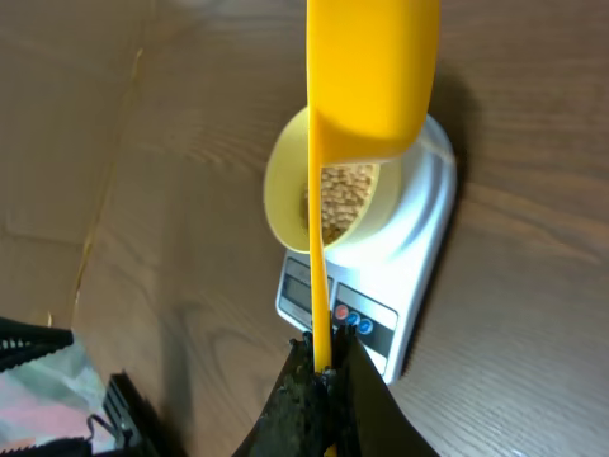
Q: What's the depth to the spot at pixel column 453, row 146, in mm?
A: 322
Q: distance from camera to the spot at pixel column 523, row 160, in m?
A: 0.281
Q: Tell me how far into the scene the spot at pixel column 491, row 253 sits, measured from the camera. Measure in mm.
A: 286
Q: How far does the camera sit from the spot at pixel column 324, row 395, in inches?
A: 2.9
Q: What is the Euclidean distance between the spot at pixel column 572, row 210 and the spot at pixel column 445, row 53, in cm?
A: 16.9
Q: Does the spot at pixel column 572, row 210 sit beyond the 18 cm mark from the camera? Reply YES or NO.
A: YES.
